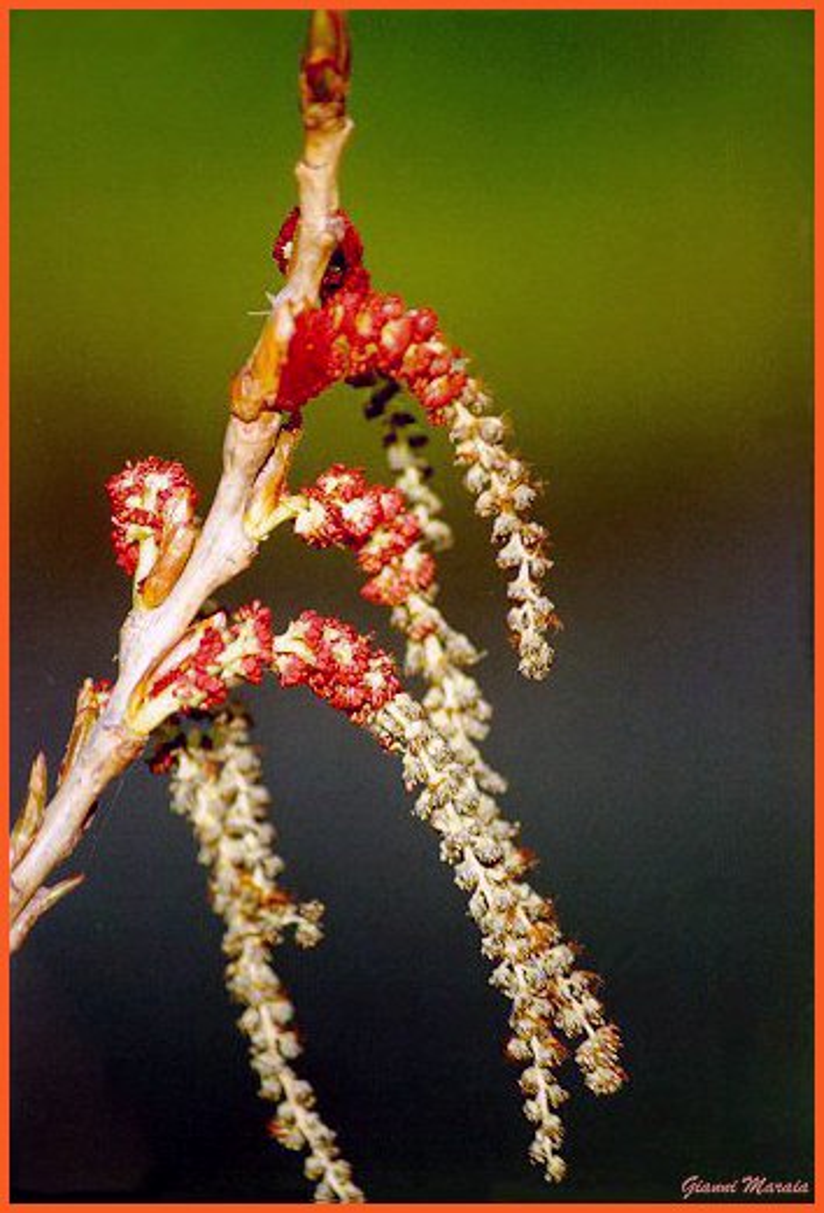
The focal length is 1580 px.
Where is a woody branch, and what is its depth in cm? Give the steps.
Location: (226, 508)
Edge pixels: (17, 941), (345, 33)
Size in the image = √((345 − 17)² + (941 − 33)²) = 965 px
Physical size ≈ 9.3 cm
Depth = focal length × physical size ÷ size in the image = 1580 × 9.3 ÷ 965 = 15.2 cm
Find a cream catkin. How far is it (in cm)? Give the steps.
Location: (257, 930)
Edge pixels: (215, 715), (322, 1200)
Size in the image = √((322 − 215)² + (1200 − 715)²) = 497 px
Physical size ≈ 5.0 cm
Depth = focal length × physical size ÷ size in the image = 1580 × 5.0 ÷ 497 = 15.9 cm
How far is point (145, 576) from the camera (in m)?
0.157
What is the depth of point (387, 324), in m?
0.147
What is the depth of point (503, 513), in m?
0.150
